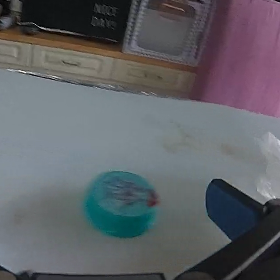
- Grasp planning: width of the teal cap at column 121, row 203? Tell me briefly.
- The teal cap at column 121, row 203: about 4.7cm.
